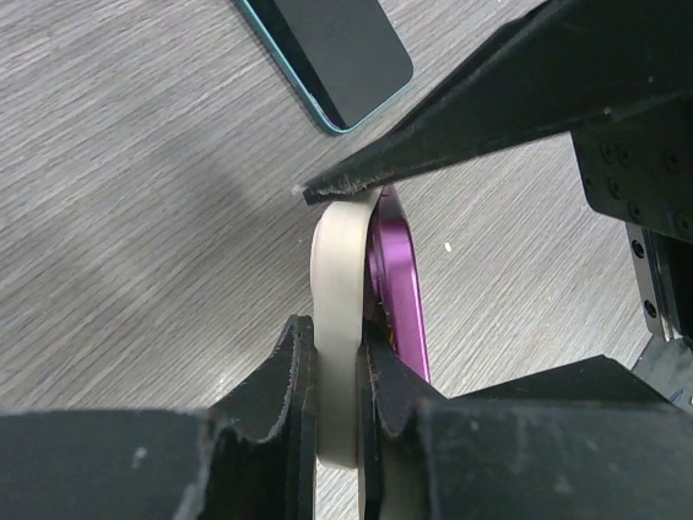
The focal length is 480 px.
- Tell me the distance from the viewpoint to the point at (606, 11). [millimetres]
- 71 mm
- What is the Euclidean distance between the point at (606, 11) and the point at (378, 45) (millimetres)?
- 206 mm
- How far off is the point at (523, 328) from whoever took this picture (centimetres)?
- 31.7 cm
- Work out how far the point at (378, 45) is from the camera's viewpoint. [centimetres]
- 26.1 cm
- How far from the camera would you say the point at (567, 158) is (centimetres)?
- 34.8 cm
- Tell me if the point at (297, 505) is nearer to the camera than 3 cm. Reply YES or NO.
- NO
